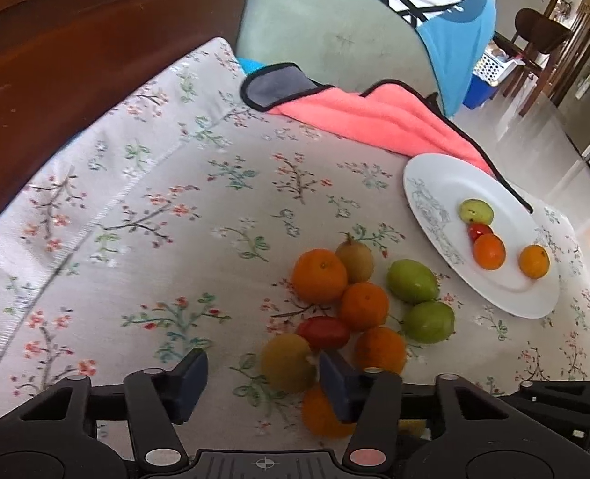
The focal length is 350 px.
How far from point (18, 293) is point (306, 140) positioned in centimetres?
27.3

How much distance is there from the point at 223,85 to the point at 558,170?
215.7 centimetres

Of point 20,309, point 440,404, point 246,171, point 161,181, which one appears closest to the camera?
point 440,404

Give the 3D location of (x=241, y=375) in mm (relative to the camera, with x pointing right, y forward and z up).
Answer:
(-28, 172, -71)

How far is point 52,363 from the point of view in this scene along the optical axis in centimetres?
14.4

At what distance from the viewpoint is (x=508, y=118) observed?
6.004 ft

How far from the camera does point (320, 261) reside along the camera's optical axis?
0.203m

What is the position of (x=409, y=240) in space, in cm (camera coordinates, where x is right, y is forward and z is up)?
(9.3, 27.6, 0.0)

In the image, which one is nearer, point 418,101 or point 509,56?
point 418,101

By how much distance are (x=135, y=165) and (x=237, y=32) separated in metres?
0.285

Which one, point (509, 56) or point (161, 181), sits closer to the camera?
point (161, 181)

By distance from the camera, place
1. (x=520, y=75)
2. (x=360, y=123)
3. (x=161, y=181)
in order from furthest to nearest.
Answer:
1. (x=520, y=75)
2. (x=360, y=123)
3. (x=161, y=181)

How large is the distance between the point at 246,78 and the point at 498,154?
4.624ft

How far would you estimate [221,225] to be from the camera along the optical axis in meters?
0.230

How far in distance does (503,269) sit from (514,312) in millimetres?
59

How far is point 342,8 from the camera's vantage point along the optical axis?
0.373m

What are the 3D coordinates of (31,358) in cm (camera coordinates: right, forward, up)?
(-14.2, 14.2, -6.2)

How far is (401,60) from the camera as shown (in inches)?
15.57

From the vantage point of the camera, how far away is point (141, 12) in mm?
214

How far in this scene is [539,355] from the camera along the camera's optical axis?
240 millimetres

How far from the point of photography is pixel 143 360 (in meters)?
0.162

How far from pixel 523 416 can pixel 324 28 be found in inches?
18.25
